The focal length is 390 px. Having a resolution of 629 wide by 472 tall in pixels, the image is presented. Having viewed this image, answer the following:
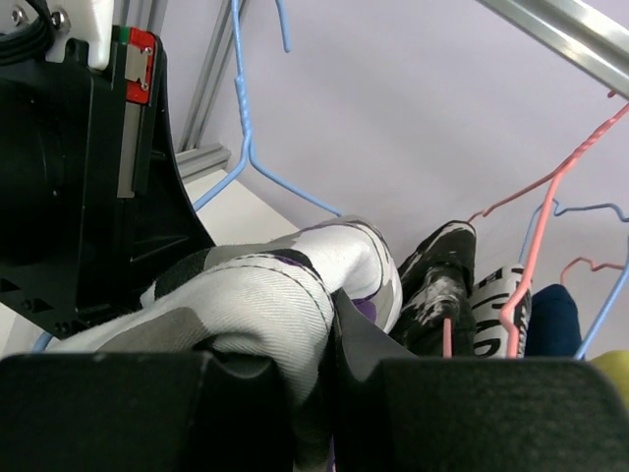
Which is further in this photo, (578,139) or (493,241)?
(493,241)

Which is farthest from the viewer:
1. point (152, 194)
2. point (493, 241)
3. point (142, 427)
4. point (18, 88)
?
point (493, 241)

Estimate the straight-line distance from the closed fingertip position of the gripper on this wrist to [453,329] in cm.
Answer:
17.0

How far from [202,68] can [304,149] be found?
0.799 ft

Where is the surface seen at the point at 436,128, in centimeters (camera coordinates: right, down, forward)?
(19.6, -17.0, 62.0)

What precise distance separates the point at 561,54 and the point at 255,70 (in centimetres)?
56.3

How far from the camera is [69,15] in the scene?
113mm

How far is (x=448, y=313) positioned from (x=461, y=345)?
0.090 feet

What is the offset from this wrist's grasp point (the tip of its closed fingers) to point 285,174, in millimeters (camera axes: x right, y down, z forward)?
(-59, -137, 631)

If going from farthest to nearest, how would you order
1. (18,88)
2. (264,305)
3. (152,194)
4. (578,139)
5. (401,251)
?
(401,251), (578,139), (152,194), (18,88), (264,305)

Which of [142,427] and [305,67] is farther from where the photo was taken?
[305,67]

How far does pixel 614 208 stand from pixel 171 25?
72.7 cm

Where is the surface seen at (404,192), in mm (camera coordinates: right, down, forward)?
(159, -74, 688)

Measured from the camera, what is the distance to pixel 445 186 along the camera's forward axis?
0.65 meters

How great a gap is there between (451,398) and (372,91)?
66.1cm

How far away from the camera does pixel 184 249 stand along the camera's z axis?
0.18 metres

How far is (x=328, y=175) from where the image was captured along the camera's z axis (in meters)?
0.74

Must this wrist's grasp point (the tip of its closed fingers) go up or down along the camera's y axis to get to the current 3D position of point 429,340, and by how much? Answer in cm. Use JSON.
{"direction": "down", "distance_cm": 6.1}

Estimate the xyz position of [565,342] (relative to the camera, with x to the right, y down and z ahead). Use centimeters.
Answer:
(23.0, 10.1, 34.7)

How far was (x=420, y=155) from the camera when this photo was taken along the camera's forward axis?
64.9 centimetres

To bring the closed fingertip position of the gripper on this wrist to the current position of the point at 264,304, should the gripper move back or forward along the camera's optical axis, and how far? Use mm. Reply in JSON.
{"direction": "back", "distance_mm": 69}

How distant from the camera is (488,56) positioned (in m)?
0.55

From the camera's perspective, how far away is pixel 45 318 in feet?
0.43

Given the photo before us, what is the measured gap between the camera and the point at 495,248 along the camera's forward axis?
65.9cm

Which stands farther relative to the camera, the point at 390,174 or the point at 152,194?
the point at 390,174

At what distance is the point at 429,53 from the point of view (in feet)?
1.90

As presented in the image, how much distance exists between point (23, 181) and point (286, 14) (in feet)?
2.14
